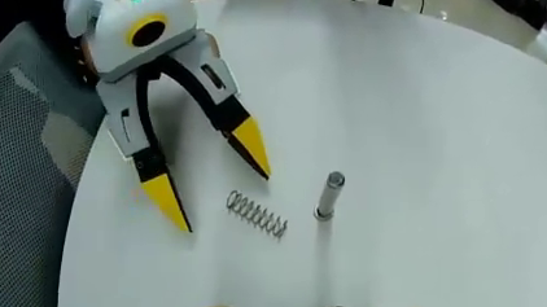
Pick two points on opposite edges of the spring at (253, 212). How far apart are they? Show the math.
Actual size ≈ 5.5 cm
Edge pixels: (228, 197), (284, 231)
Size in pixels = √((284 - 228)² + (231 - 197)²) = 66 px
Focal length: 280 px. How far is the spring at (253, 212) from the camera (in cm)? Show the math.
Depth = focal length · actual size / size in pixels = 280 · 5.5 / 66 = 23.3 cm
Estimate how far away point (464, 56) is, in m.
0.381
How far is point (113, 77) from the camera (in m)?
0.136
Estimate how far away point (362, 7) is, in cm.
40.3
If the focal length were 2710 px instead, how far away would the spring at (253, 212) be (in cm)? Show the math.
Depth = focal length · actual size / size in pixels = 2710 · 5.5 / 66 = 225.8 cm
